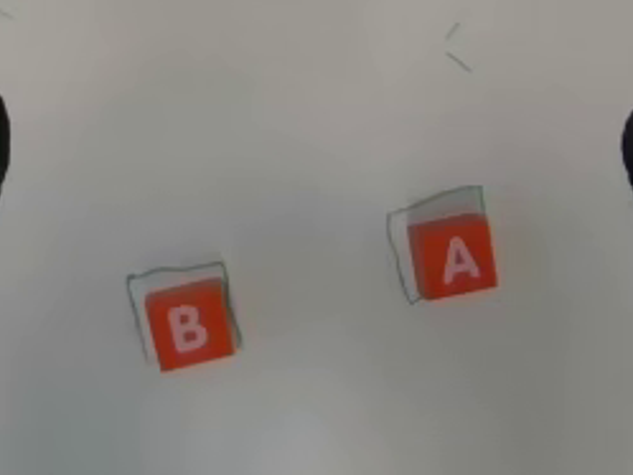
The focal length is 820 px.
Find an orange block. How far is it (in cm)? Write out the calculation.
Pixel: (191, 331)
Opposite edges: (150, 334), (227, 315)
Size in pixels = sqrt((227 - 150)^2 + (334 - 315)^2) = 79 px
Physical size: about 3.1 cm
Depth = focal length * physical size / size in pixels = 820 * 3.1 / 79 = 32.2 cm
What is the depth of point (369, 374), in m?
0.343
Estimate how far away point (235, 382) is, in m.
0.338
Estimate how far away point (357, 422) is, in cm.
34.4
